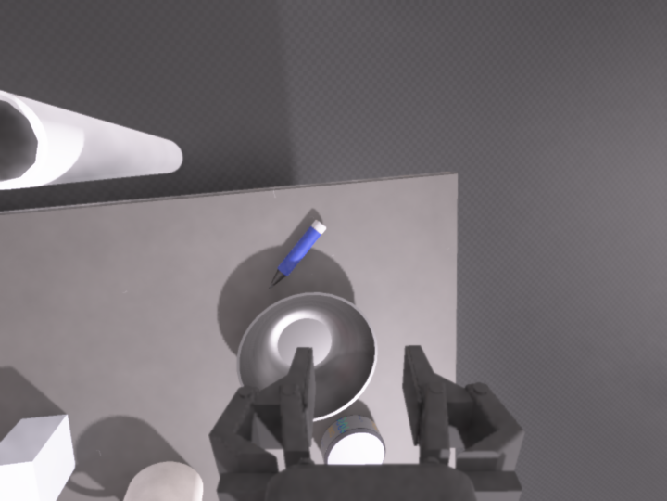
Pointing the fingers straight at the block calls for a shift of 30.6cm left and 23.2cm down.
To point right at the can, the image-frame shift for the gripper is down.
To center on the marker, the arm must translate left.
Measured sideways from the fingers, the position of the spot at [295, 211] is 5.8cm left.
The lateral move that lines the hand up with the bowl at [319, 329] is 3.2cm left.
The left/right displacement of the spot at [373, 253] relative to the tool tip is 3.6cm right.
